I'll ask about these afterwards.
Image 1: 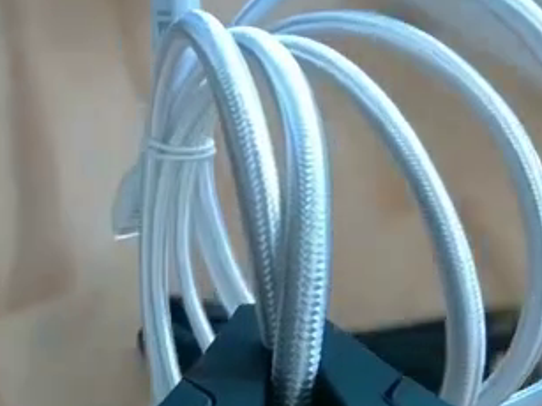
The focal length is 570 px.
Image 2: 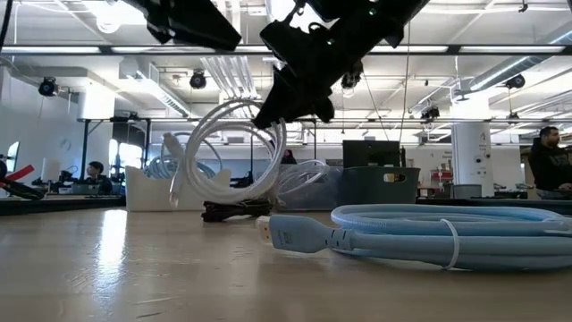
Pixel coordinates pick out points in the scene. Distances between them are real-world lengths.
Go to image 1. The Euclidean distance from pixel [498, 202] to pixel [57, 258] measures 19.9 centimetres.
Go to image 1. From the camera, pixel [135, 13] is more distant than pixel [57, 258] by 8.5 centimetres.
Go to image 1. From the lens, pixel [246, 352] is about 8.2 centimetres away.
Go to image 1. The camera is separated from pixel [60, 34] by 33.1 centimetres.
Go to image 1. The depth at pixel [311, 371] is 7.8 centimetres.
